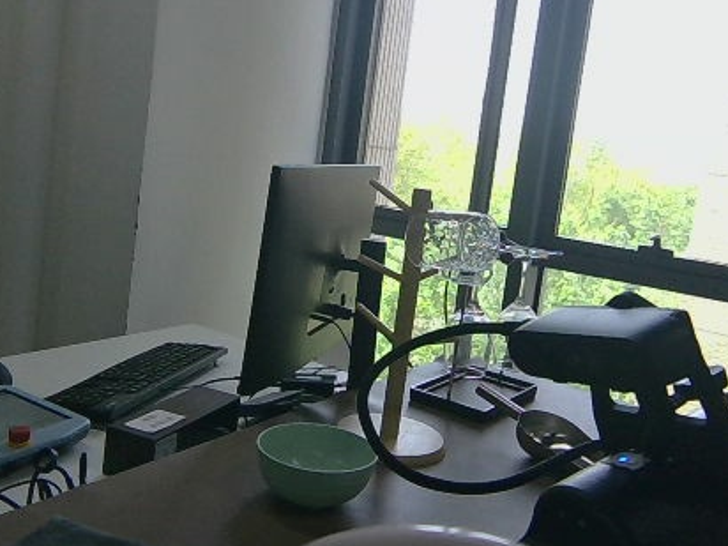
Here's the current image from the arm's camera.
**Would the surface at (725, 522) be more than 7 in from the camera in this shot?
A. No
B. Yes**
B.

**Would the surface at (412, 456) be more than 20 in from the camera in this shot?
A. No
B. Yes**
B.

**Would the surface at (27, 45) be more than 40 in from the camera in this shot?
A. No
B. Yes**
B.

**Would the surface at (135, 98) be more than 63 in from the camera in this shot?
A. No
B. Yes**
B.

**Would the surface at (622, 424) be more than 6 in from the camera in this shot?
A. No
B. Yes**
B.

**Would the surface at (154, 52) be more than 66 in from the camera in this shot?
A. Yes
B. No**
A.

